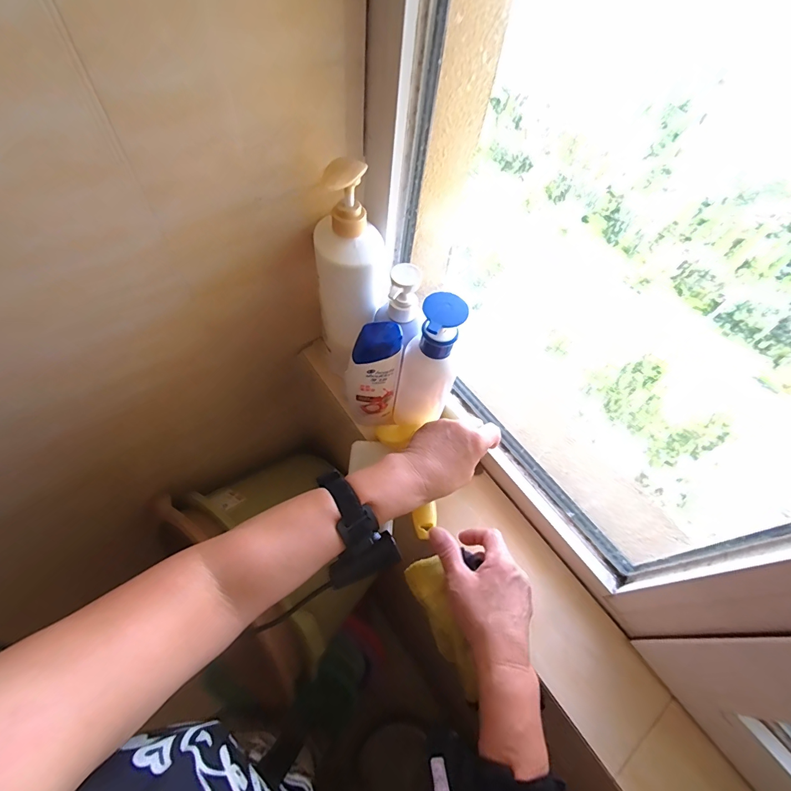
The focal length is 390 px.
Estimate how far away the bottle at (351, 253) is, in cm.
45.0
